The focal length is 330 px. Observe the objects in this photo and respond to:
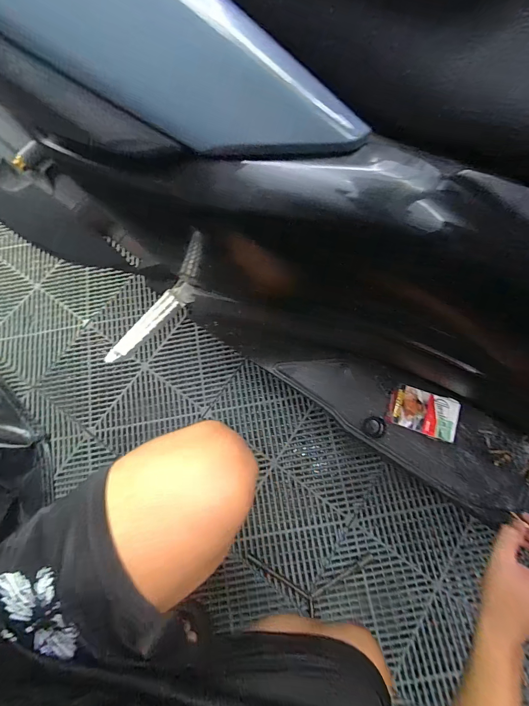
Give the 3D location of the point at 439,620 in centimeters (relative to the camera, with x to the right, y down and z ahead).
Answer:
(34.5, 52.6, 64.9)

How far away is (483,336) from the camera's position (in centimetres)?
53.2

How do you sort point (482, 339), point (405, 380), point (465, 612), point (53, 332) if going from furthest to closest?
1. point (53, 332)
2. point (465, 612)
3. point (482, 339)
4. point (405, 380)

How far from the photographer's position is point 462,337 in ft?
1.968

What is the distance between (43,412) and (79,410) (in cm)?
9.0

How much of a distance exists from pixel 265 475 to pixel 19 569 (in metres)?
0.514

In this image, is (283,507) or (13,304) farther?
(13,304)

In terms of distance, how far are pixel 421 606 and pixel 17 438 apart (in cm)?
93.5

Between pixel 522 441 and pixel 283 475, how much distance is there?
0.447 metres

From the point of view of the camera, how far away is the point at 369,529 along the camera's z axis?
2.293 ft

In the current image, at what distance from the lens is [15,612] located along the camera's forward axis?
266 millimetres

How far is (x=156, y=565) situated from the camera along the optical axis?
0.265 meters

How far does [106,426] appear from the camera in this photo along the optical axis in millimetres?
790

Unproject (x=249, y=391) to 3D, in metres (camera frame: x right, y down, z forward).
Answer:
(-0.037, 0.093, 0.795)

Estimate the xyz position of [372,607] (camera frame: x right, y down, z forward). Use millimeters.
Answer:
(218, 512, 663)

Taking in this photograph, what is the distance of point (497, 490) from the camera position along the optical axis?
45.8 centimetres

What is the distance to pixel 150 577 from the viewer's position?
0.266 meters

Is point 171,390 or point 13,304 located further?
point 13,304

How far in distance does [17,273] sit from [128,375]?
1.475 feet

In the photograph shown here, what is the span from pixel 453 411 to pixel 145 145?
463mm

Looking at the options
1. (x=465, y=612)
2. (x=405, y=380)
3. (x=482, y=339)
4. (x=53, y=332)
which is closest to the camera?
(x=405, y=380)

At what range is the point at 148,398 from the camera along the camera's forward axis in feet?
2.637

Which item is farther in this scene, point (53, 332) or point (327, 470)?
point (53, 332)
